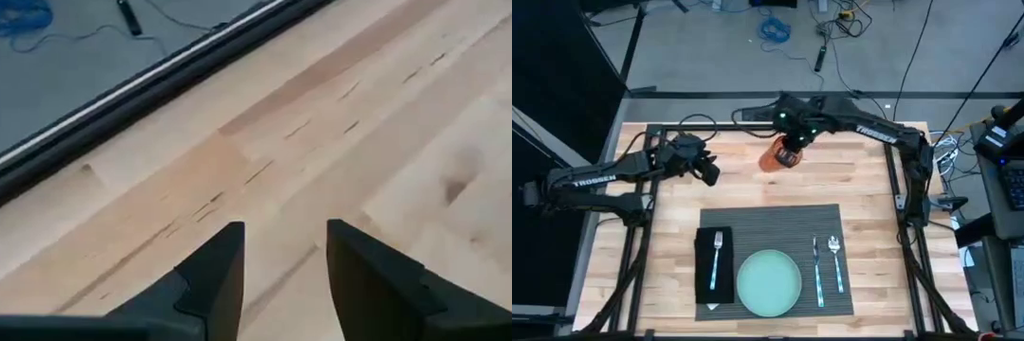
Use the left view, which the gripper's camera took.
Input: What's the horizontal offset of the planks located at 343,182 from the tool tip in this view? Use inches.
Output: right: 2.5
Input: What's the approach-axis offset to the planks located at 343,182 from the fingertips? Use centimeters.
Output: 19.6
